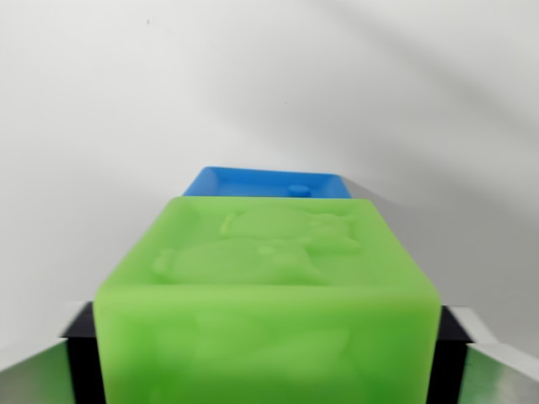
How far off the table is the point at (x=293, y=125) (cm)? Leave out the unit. 0.0
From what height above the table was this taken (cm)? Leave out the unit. 16.0
